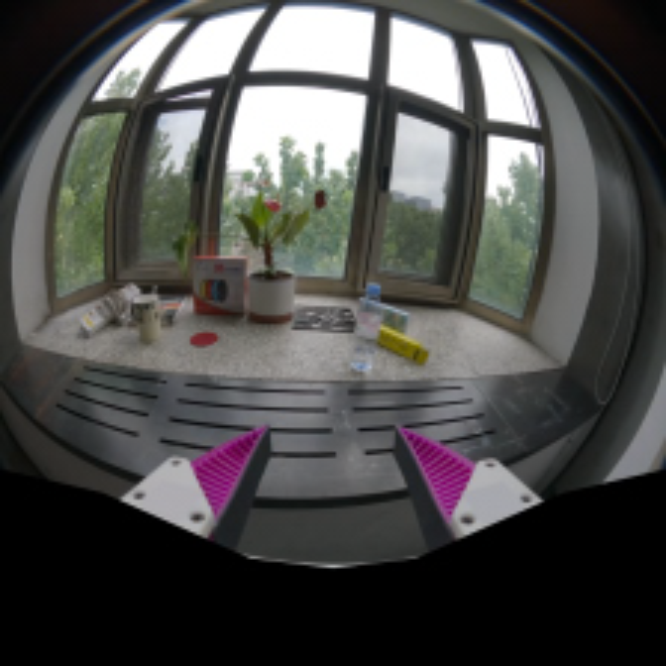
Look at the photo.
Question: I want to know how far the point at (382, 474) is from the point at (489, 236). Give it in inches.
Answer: 54.0 inches

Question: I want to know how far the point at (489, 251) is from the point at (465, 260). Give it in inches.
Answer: 6.8 inches

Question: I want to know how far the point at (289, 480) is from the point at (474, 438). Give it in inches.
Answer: 15.2 inches

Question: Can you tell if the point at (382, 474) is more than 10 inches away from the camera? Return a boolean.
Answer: True

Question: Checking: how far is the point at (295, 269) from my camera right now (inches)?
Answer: 49.0 inches

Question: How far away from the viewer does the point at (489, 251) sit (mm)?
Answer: 1219 millimetres

